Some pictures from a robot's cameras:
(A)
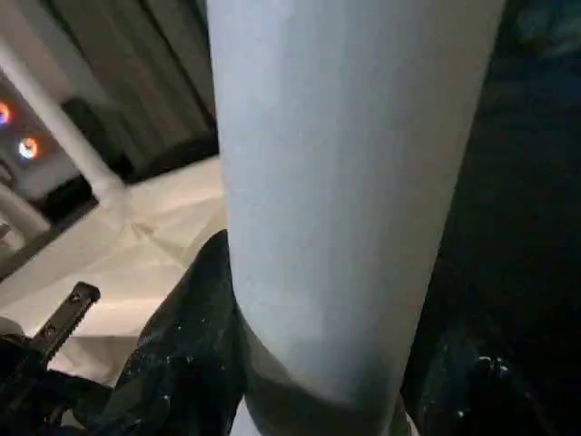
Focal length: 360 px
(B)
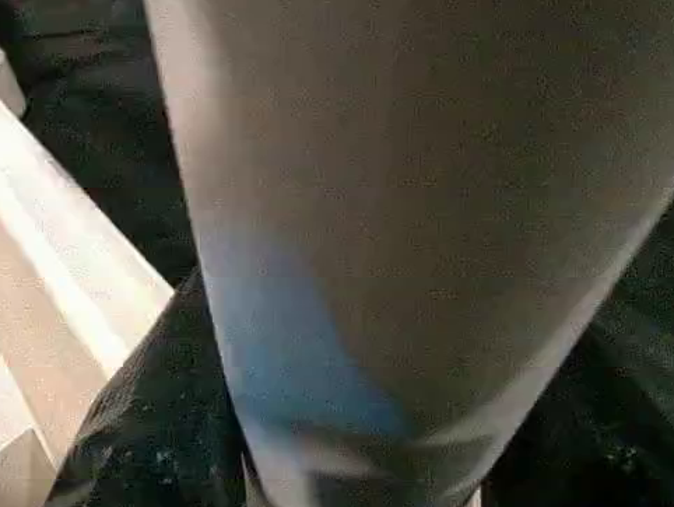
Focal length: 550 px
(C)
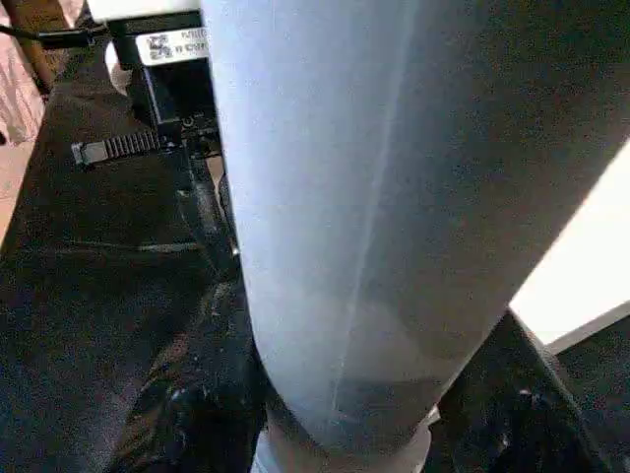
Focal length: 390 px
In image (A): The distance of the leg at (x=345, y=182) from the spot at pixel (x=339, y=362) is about 36 mm.
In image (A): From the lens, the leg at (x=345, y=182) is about 50 mm away.
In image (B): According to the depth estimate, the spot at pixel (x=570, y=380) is 74 mm from the camera.
